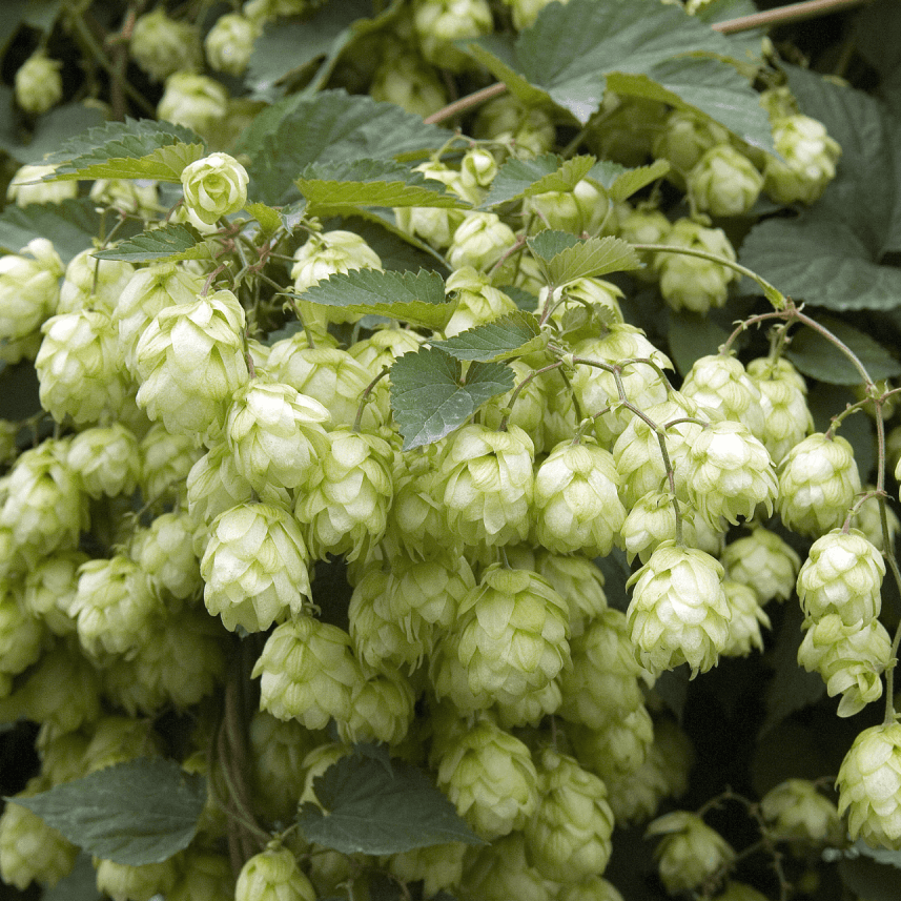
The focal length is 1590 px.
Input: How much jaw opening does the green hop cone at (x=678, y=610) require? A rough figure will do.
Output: 30mm
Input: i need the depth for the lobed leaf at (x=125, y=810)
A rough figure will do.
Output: 529mm
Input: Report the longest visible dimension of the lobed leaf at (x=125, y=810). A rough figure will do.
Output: 63mm
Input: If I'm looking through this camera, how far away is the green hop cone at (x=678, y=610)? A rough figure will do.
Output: 412mm
